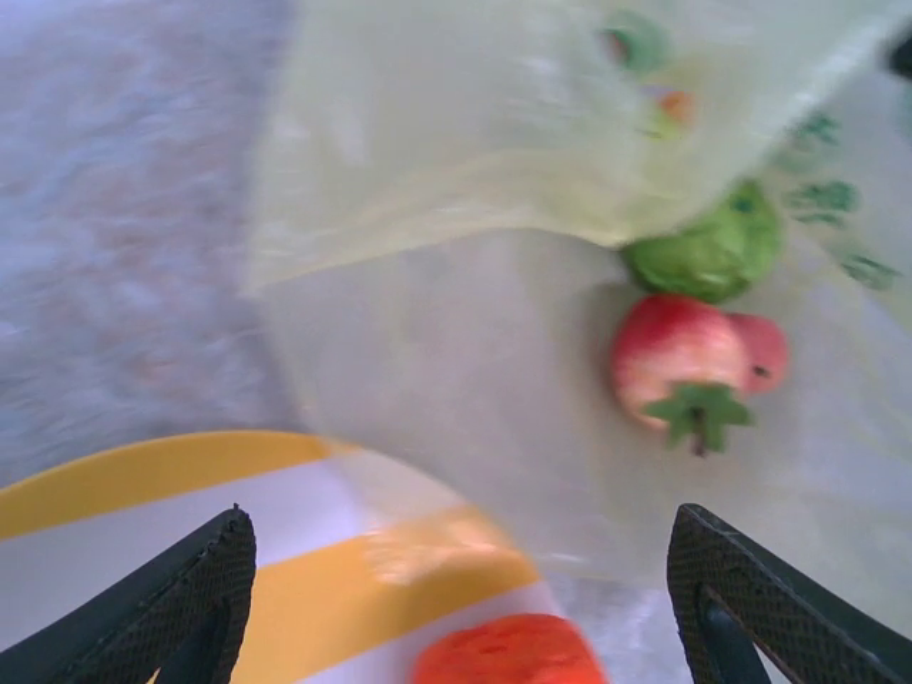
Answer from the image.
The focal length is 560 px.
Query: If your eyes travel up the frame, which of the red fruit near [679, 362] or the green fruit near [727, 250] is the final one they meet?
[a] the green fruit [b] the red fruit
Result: a
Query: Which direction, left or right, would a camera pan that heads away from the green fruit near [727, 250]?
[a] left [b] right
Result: a
